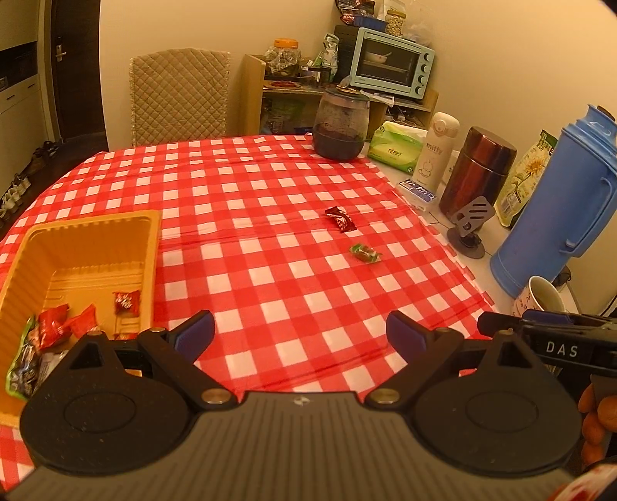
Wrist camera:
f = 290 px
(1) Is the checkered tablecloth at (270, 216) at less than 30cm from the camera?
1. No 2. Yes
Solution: 1.
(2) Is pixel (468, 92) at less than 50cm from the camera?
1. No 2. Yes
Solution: 1.
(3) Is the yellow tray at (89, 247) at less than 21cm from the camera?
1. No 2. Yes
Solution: 1.
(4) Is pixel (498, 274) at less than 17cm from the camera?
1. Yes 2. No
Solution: 2.
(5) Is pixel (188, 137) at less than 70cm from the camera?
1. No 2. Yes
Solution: 1.
